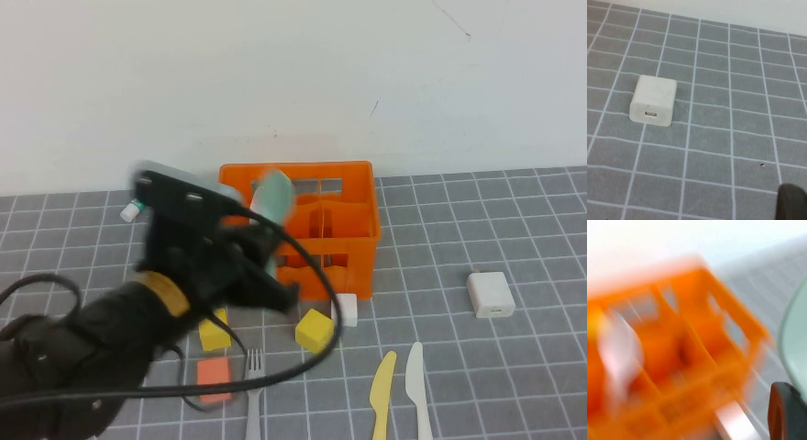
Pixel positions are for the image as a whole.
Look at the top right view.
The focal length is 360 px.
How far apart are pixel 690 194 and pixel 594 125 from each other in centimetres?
12.9

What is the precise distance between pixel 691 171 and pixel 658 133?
59 mm

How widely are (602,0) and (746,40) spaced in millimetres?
239

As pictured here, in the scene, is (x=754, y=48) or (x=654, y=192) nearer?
(x=654, y=192)

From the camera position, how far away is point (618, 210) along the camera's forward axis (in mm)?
320

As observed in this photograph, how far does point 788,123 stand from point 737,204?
5.38 inches

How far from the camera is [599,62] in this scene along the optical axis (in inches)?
18.47

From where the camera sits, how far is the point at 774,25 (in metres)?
0.59

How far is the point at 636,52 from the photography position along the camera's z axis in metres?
0.50

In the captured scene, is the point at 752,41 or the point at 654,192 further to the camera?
the point at 752,41

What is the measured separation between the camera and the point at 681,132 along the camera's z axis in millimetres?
399

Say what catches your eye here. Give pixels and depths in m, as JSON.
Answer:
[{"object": "white block", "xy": [653, 100], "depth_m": 0.388}]

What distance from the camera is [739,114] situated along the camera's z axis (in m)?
0.44

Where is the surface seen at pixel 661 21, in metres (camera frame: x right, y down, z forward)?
(-0.056, -0.138, 0.566)

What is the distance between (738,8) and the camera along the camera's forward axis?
0.58 meters

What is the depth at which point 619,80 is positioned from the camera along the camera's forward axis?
449mm

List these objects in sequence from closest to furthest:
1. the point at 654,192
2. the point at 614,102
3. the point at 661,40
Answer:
the point at 654,192 < the point at 614,102 < the point at 661,40

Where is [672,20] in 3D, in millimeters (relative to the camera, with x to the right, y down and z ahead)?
(-39, -142, 574)
